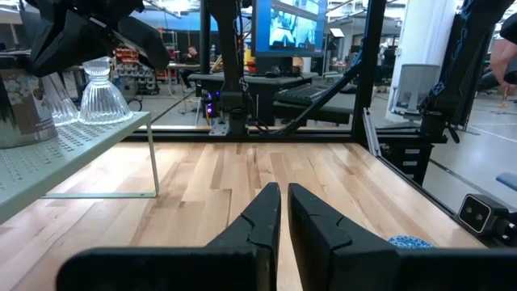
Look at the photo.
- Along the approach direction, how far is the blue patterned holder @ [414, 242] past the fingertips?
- Roughly 155mm ahead of the tips.
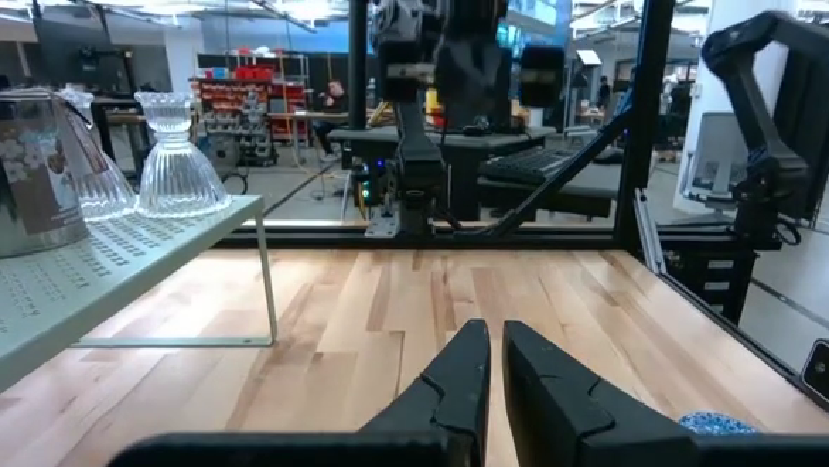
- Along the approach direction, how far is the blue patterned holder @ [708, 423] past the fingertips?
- Roughly 142mm ahead of the tips.
